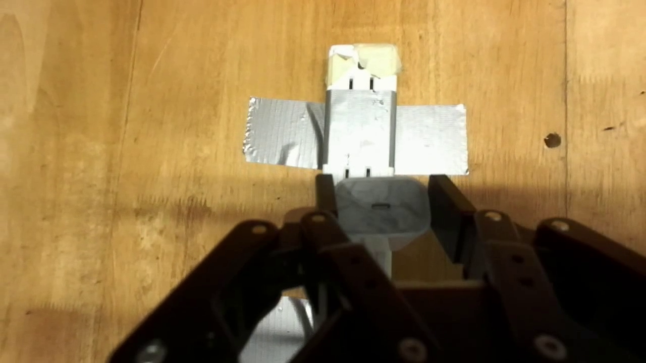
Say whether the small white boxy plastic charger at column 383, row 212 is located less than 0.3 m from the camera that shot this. yes
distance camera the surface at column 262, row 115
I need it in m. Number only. 0.270
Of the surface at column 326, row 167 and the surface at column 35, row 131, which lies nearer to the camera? surface at column 326, row 167
